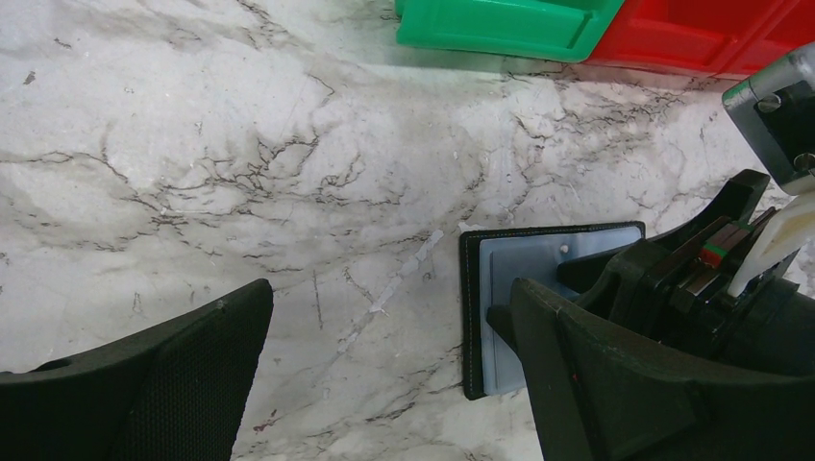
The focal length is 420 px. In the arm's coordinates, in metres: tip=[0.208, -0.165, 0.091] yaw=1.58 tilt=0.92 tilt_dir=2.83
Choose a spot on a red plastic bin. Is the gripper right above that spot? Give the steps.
Red plastic bin: pixel (669, 36)
Where the gripper would land: (337, 266)
Offset right in the picture ~ 0.195 m
Offset up in the picture ~ 0.138 m
Picture right, in the arm's axes = (cos(yaw), sin(yaw)) = (cos(1.58), sin(1.58)) = (-0.009, 1.000)
Picture up, in the arm's axes = (-sin(yaw), cos(yaw)) = (-1.000, -0.009)
Move = offset right * picture right + offset up * picture up = 0.195 * (-0.009, 1.000) + 0.138 * (-1.000, -0.009) = (-0.140, 0.194) m
New position = tip + move = (0.208, -0.165) + (-0.140, 0.194) = (0.068, 0.029) m
Distance to move = sqrt((-0.140)**2 + 0.194**2) = 0.239 m
Lined up (within 0.02 m)? 0.239 >= 0.02, so no
